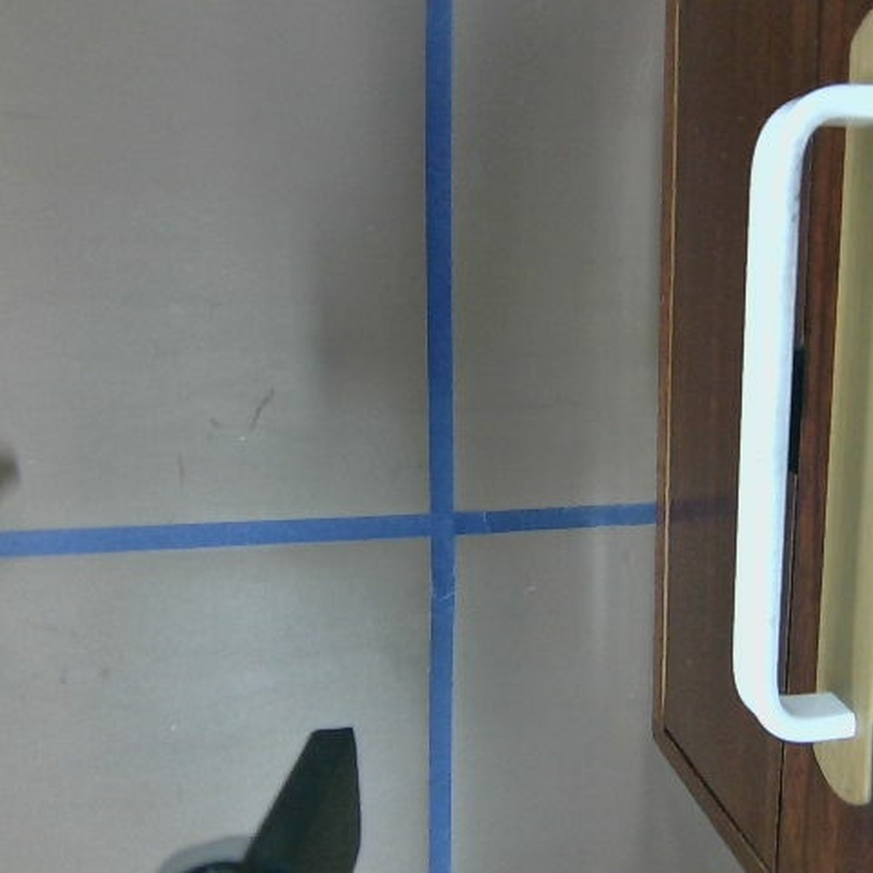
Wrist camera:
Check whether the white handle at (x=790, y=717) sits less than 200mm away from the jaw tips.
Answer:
yes
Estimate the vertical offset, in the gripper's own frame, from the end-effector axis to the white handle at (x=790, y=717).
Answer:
down by 21mm
